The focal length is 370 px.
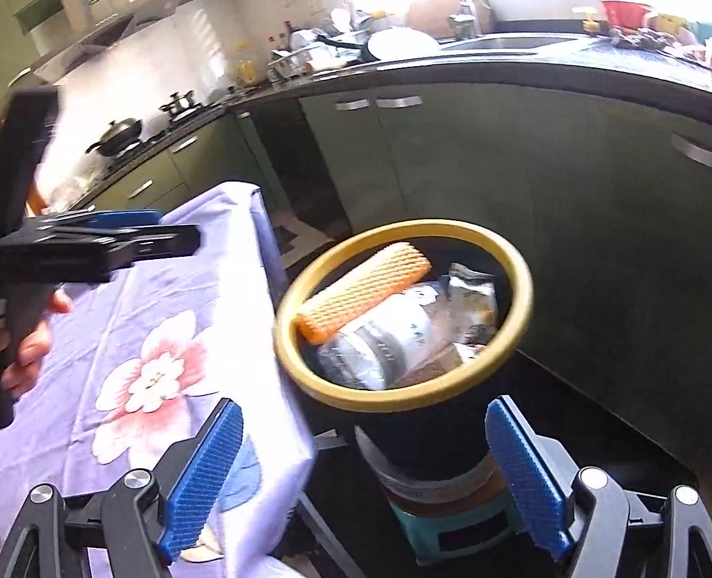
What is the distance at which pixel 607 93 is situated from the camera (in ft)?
1.120

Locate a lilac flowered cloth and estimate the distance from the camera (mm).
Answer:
[173,347], 301 mm

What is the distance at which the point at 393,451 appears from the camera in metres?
0.414

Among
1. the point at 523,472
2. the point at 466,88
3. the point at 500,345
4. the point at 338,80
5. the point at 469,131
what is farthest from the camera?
the point at 338,80

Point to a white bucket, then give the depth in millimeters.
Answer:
[423,484], 437 millimeters

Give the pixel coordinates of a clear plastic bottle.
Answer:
(381, 341)

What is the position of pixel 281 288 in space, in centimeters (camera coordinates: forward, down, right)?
(72.2, -0.2, -14.8)

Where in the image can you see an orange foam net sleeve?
[364, 291]

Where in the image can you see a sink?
(501, 44)

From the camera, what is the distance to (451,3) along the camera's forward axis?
0.916 meters

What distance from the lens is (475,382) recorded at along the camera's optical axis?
0.239 m

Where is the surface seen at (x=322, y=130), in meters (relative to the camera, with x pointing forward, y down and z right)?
(1.103, -0.512, -0.107)

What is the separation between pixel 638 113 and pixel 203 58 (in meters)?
2.519

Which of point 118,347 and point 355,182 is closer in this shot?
point 118,347

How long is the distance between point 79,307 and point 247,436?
477 mm

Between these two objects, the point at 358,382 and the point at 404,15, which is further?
the point at 404,15

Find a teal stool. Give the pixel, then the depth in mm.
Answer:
(471, 531), 534 mm

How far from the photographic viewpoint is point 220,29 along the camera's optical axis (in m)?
1.927

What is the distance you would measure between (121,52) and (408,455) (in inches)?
104.75

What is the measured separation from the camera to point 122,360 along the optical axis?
0.315m

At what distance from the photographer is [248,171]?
1.955 m

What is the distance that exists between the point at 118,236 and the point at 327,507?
2.873 ft

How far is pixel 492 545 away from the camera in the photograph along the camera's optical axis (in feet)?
2.013
